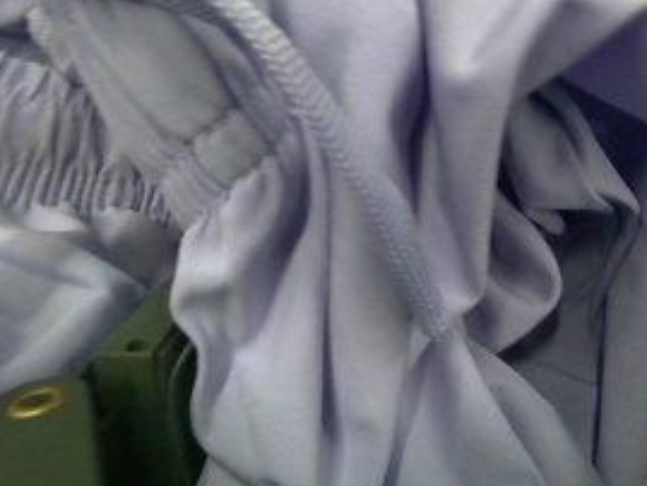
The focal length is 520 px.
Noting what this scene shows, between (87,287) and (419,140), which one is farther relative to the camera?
(87,287)

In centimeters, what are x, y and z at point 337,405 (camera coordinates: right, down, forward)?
(0.2, 2.1, 6.6)

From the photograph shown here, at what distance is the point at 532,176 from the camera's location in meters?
0.070

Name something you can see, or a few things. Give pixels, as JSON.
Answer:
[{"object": "drawstring cord", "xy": [352, 140]}]

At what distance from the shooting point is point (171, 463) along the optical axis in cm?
6.8

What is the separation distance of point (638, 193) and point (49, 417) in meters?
0.081

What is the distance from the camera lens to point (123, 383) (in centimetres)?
6.7

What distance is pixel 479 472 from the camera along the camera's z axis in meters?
0.065

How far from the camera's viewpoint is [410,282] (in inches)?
2.39

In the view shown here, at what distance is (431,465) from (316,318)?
2.4 centimetres

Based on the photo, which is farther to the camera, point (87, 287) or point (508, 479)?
point (87, 287)

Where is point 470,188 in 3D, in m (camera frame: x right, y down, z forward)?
(0.018, -0.006, 0.061)

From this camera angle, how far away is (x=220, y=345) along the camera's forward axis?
7.0cm

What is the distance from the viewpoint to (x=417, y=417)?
0.066 m

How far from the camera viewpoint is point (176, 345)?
7.0 centimetres

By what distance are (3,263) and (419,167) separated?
0.281 ft
